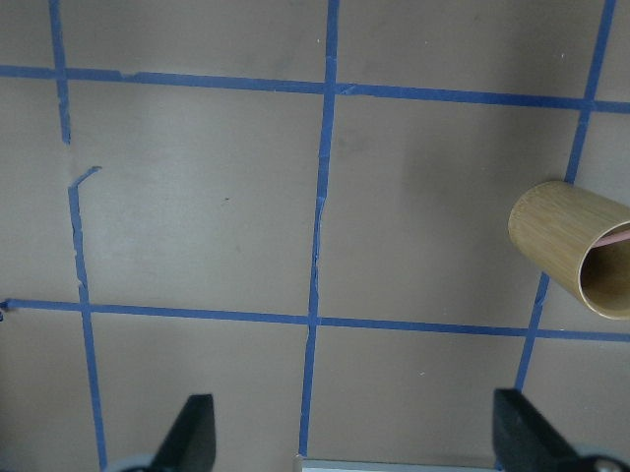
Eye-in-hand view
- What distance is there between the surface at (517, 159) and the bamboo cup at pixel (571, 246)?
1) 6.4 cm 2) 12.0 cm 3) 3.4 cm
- 2) 12.0 cm
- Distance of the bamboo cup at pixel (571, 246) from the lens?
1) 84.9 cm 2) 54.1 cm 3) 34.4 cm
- 3) 34.4 cm
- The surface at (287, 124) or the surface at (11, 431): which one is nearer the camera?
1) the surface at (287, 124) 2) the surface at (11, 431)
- 1) the surface at (287, 124)
